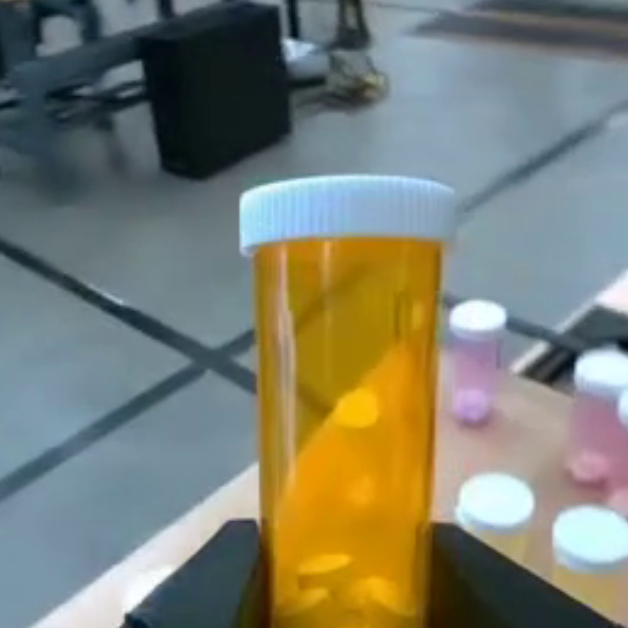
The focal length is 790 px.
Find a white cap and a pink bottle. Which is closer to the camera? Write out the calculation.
White cap: pixel (323, 206), depth ≈ 8.8 cm
Pink bottle: pixel (607, 370), depth ≈ 33.7 cm
Depths: 8.8 < 33.7
Closer: white cap
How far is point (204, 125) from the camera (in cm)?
306.3
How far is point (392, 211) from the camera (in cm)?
8.8
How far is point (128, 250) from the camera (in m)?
2.79
